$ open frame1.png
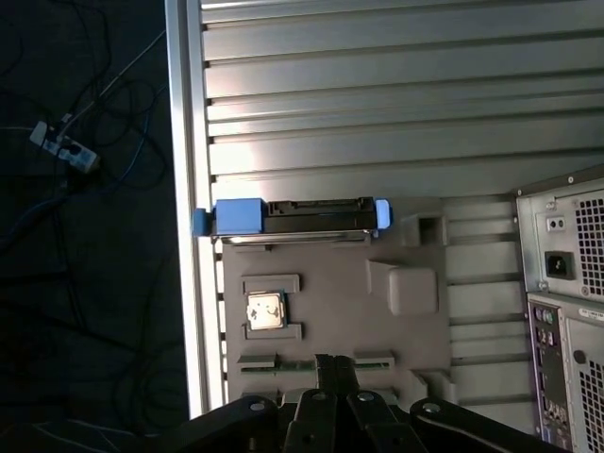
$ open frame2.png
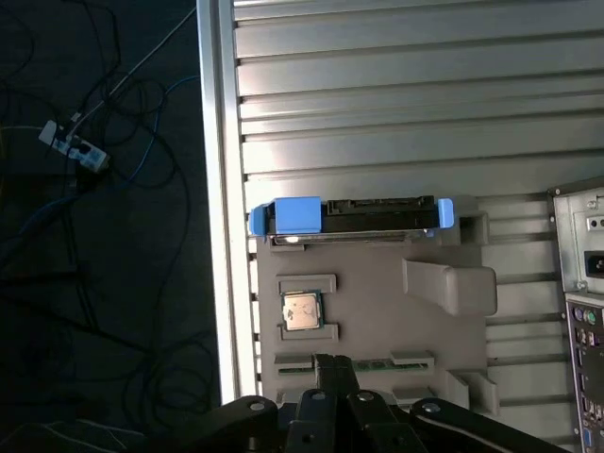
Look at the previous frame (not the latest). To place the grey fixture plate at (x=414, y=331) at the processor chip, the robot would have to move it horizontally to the left in the image.
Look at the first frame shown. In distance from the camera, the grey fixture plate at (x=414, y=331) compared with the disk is farther.
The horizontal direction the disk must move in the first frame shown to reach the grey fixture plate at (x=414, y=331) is right.
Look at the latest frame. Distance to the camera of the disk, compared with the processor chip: closer.
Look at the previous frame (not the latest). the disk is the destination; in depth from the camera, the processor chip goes closer
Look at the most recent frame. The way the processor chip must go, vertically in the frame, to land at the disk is up.
